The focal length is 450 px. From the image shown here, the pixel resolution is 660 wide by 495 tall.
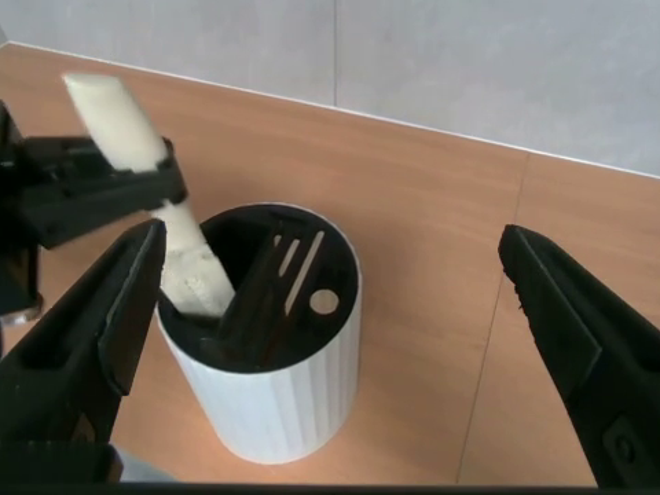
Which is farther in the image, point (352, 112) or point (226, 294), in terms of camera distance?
point (352, 112)

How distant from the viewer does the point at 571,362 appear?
0.312 ft

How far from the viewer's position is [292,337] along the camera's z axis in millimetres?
291

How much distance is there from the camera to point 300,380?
0.965 ft

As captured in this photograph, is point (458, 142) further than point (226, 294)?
Yes

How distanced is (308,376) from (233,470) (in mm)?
193

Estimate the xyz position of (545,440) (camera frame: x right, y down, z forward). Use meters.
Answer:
(0.203, 0.183, 0.437)

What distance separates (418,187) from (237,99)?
39.9 centimetres

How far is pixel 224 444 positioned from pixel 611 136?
65.7 cm

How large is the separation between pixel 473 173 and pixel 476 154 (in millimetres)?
42

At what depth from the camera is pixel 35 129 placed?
797 millimetres

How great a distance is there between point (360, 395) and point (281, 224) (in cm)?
21.9

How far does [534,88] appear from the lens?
650 mm

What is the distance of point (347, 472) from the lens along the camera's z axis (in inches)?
16.44

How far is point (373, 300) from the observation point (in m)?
0.541

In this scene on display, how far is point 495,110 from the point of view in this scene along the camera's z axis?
69.5 cm

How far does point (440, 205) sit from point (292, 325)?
0.406 meters

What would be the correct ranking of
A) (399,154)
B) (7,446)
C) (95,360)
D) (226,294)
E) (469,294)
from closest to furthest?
(7,446), (95,360), (226,294), (469,294), (399,154)

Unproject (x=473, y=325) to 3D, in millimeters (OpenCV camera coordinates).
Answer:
(162, 88, 519)

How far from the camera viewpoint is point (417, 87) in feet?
2.341

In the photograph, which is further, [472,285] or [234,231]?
[472,285]

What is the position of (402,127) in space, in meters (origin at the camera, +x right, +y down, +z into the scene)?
(0.121, -0.206, 0.772)

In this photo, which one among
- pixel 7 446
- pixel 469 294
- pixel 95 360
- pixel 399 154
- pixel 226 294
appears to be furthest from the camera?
pixel 399 154
